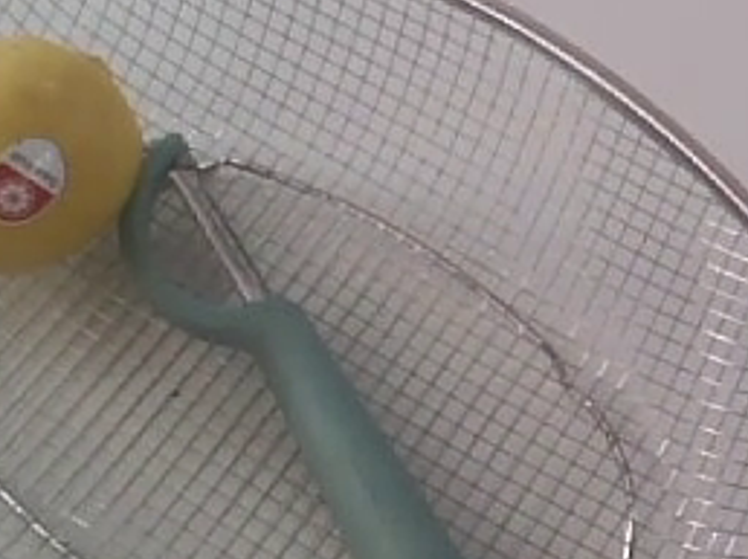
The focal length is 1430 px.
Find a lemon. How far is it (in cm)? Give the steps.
Position in the image: (21, 134)
Edge pixels: (18, 36), (18, 270)
Size in the image = 270 − 36 = 234 px
Actual size ≈ 5.8 cm
Depth = focal length × actual size / size in the image = 1430 × 5.8 / 234 = 35.4 cm
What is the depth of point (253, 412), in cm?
38.3
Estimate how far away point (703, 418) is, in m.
0.369
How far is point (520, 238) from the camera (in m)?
0.402
